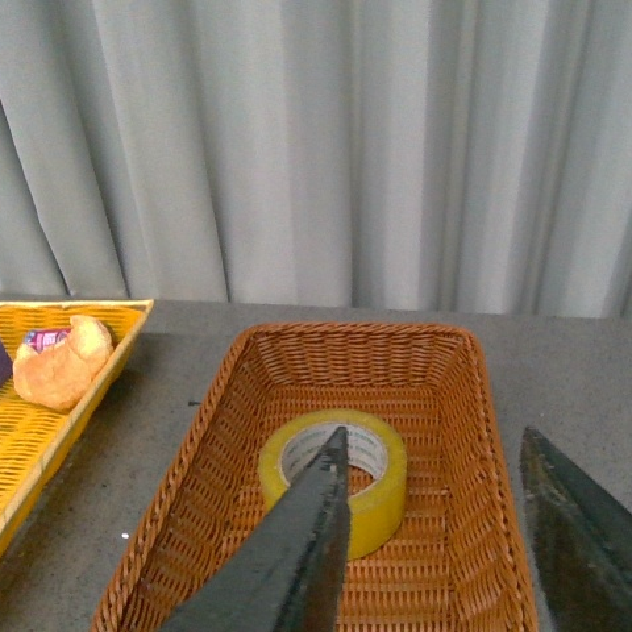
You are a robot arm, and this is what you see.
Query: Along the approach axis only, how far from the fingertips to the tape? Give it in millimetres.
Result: 231 mm
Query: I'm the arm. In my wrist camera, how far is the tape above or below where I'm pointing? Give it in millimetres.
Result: Down 220 mm
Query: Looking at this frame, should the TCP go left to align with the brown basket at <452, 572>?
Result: Nope
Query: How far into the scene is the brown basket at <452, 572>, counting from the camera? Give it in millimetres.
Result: 367 mm
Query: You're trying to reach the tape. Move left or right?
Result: Left
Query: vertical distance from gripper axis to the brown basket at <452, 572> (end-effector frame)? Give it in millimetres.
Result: Down 266 mm
